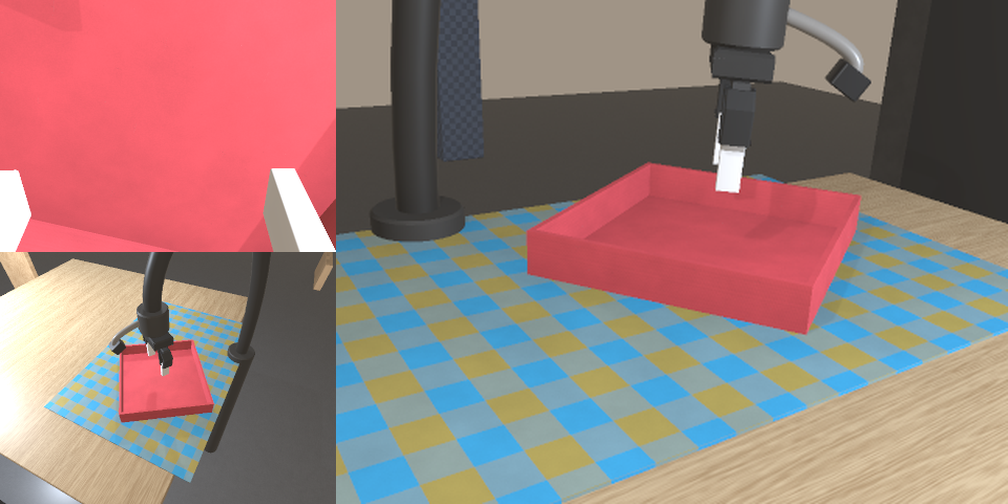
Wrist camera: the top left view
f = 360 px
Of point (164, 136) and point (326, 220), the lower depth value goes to point (164, 136).
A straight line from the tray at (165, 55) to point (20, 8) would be 6.8 centimeters long.
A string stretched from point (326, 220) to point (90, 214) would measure 15.1 centimeters.
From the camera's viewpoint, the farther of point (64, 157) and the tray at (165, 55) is point (64, 157).
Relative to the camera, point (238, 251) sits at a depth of 26.4 centimeters.
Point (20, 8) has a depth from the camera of 16.1 centimeters.
